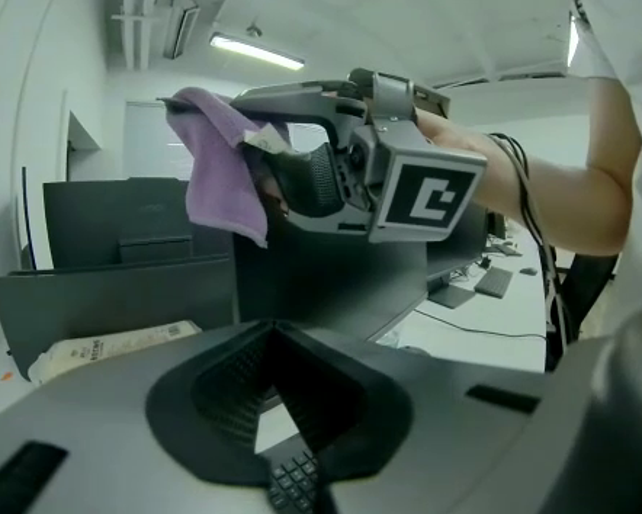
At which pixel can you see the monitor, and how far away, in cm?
(340, 282), 33.8 cm

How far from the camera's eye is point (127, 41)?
2.912 ft

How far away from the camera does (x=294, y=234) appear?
26.3 centimetres

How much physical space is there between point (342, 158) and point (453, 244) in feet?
2.77

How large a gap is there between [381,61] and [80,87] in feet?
13.34

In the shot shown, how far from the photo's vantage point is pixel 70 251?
30.1 cm

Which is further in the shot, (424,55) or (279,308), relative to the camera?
(424,55)

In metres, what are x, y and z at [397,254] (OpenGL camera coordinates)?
(0.162, 0.002, -0.475)

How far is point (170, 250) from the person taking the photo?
439 mm

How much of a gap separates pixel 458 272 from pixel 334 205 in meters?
1.29

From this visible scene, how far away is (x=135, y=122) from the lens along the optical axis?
1563 millimetres

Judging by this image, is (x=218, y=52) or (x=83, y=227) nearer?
(x=83, y=227)

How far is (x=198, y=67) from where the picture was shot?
183.3 centimetres

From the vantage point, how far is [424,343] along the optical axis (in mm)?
625

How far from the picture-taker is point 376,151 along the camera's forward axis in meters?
0.12

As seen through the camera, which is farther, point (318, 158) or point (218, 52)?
point (218, 52)

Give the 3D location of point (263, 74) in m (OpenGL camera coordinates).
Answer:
(-0.728, 2.675, -2.463)

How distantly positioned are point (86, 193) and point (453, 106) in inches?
213.75
